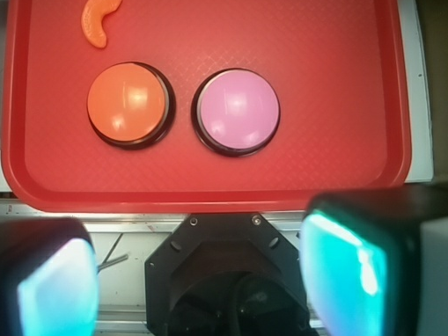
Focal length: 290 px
Query: Which way, right or left in the camera view, would the pink button at (x=238, y=111) need to slide to close the horizontal gap with the orange-topped button at (x=128, y=105)?
[1] right
[2] left
Result: 2
Query: Which direction should a lid resting on the orange-topped button at (x=128, y=105) be shifted in the image to cover the pink button at (x=238, y=111) instead, right or left?
[1] left
[2] right
Result: 2
